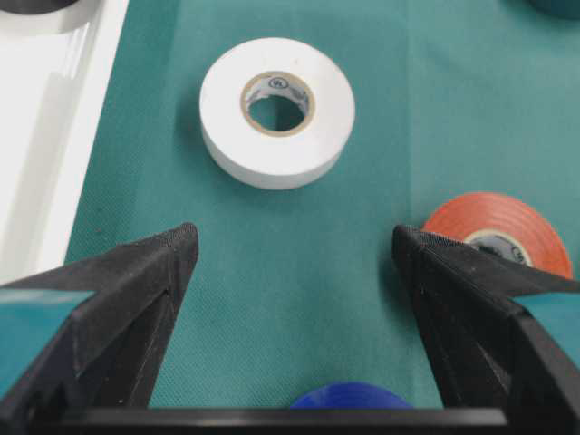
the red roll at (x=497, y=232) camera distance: 10.5 in.
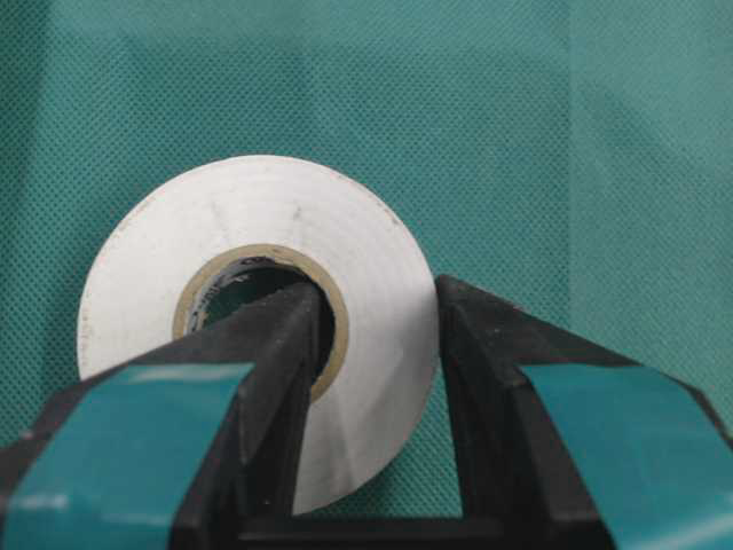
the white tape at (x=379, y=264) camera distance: 5.9 in.
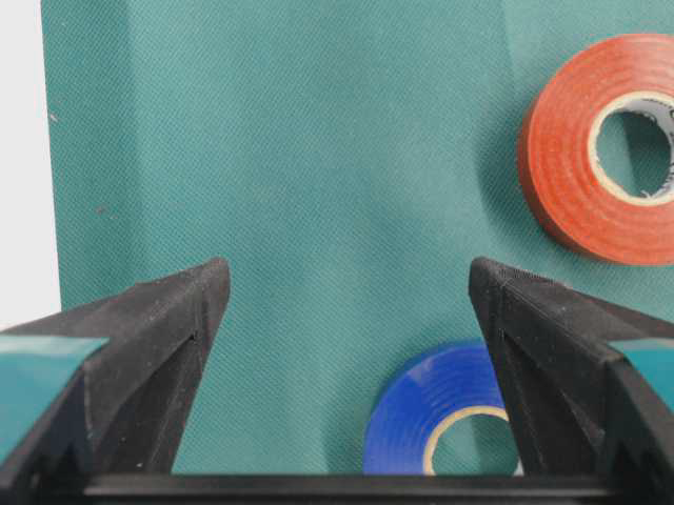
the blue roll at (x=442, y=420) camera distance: 8.2 in.
